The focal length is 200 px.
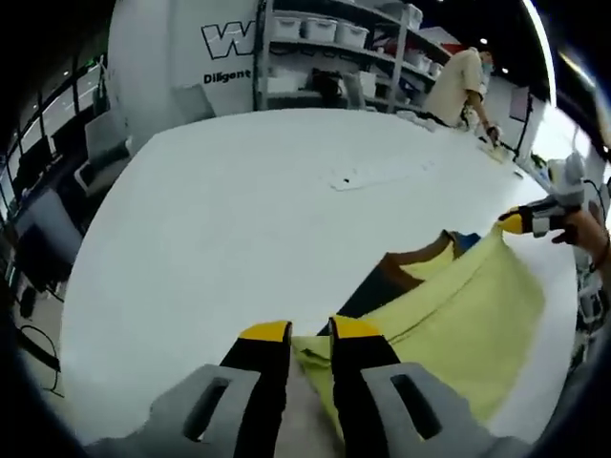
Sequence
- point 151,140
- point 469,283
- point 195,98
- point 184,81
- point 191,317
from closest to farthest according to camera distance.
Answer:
point 191,317
point 469,283
point 151,140
point 195,98
point 184,81

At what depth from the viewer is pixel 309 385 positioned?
0.381 ft

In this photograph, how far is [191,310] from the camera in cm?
14.9

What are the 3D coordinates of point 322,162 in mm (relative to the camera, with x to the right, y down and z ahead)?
(23, -123, 362)

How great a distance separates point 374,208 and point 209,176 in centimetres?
27.4

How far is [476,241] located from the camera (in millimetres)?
231

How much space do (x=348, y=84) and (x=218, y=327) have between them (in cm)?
176.5

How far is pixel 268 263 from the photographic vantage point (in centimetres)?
19.5

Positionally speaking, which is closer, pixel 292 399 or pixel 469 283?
pixel 292 399

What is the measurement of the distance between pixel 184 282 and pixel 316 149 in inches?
13.96

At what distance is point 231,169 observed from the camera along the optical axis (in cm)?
32.8

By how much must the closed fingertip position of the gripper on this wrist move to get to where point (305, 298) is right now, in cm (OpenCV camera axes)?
(-0.1, 1.1, 4.7)

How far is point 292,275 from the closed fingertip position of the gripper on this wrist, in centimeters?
6.6

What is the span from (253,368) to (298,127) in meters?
0.576

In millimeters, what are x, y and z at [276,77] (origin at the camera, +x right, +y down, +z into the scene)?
(-298, -1351, 1420)

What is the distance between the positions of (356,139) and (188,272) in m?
0.479

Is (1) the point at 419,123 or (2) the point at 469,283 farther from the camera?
(1) the point at 419,123

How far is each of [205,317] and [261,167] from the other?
0.865 feet

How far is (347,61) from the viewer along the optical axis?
196.6 centimetres

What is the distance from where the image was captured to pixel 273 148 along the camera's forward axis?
0.401m

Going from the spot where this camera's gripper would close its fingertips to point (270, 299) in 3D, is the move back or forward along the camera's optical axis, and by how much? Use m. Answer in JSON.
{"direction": "forward", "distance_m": 0.044}

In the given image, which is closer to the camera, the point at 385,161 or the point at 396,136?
the point at 385,161

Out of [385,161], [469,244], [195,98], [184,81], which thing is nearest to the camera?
[469,244]

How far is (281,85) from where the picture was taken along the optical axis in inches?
58.59

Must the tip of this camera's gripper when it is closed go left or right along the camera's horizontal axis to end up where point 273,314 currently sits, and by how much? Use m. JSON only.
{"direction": "left", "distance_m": 0.028}

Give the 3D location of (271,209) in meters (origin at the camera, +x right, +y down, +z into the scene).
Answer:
(-0.049, -0.025, 0.255)

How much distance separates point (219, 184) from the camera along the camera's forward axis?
0.958 feet
